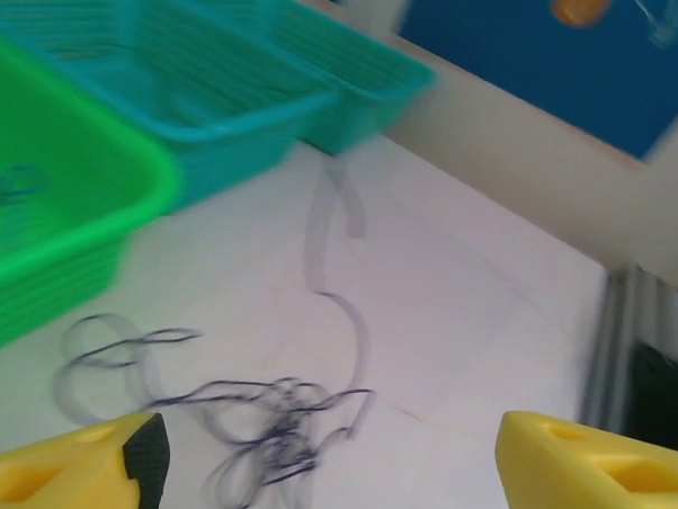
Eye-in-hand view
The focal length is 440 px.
Query: What is the depth gap between the gripper fingertips and the green basket at <42, 256>, along the approach direction only, in mm?
Result: Along the tool axis, the green basket at <42, 256> sits beyond the tool tip by 118 mm.
Query: left or right to line up w/ the green basket at <42, 256>?
Result: Relative to the end effector, the green basket at <42, 256> falls on the left.
